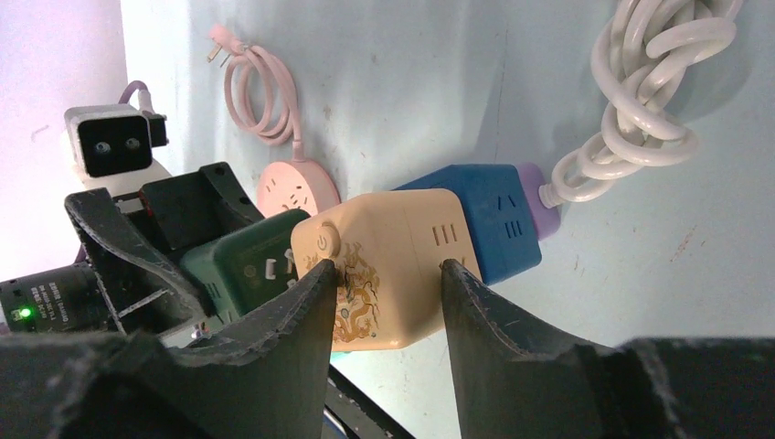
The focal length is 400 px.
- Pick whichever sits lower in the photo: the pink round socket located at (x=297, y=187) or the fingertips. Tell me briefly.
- In the photo, the fingertips appear lower than the pink round socket located at (x=297, y=187).
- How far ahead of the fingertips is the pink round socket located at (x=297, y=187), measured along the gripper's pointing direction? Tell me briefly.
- Something like 0.172 m.
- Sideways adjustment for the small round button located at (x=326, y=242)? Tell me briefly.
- 0.024 m left.
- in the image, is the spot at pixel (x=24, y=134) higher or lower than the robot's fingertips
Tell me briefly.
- The spot at pixel (x=24, y=134) is higher in the image.
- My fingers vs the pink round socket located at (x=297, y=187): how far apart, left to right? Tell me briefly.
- 0.085 m left, roughly.
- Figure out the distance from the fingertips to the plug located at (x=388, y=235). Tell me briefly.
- I'd put it at 0.015 m.
